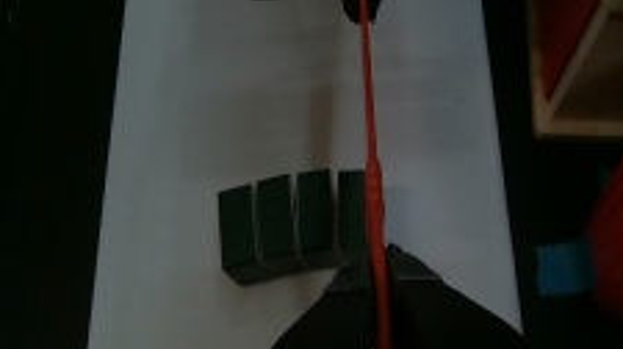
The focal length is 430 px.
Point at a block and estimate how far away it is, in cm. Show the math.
Position in the image: (314, 189)
Edges: (296, 220), (332, 218)
Apparent size = sqrt((332 - 296)**2 + (220 - 218)**2) = 36 px
Physical size ~ 2.1 cm
Distance from the camera = focal length * physical size / apparent size = 430 * 2.1 / 36 = 25.1 cm
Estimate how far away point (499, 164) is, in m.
0.301
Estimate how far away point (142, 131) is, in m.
0.324
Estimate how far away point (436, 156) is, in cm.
30.5
